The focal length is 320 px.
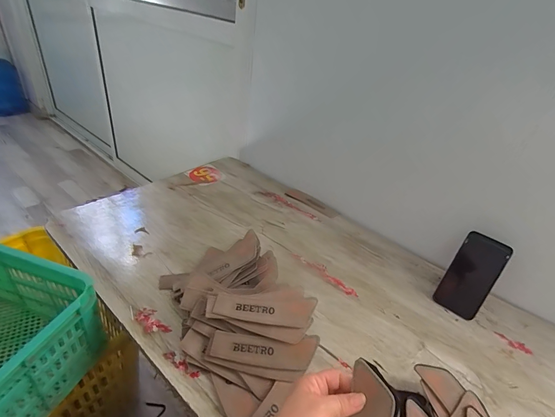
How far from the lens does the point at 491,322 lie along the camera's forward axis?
664 mm

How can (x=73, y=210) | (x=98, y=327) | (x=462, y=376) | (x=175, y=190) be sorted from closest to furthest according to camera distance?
(x=462, y=376) < (x=98, y=327) < (x=73, y=210) < (x=175, y=190)

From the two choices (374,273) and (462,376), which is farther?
(374,273)

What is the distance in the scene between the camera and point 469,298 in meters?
0.66

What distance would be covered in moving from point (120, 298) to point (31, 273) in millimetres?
186

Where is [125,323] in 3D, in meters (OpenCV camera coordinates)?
(-0.265, 0.199, 0.556)

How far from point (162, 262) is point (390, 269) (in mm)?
523

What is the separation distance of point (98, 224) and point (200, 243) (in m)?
0.25

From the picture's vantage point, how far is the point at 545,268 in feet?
2.10

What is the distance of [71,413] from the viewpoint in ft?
2.33

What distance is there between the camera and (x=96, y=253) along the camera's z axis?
2.246 feet

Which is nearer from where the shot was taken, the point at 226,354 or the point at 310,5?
the point at 226,354

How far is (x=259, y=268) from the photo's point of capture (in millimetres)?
620

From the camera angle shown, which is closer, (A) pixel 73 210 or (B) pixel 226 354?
(B) pixel 226 354

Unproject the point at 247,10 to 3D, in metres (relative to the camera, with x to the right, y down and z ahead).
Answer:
(-0.090, -0.596, 0.964)

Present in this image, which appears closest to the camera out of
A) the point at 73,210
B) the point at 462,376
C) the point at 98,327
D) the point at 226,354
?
the point at 226,354

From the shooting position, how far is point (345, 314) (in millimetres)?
639

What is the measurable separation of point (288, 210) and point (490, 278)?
0.51 meters

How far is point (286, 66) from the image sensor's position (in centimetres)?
133.4

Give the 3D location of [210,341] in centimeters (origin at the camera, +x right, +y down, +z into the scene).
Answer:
(-10.6, 21.0, 50.4)

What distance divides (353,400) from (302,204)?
66.5 cm

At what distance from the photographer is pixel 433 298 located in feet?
2.29

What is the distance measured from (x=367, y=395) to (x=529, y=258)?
53.1 cm
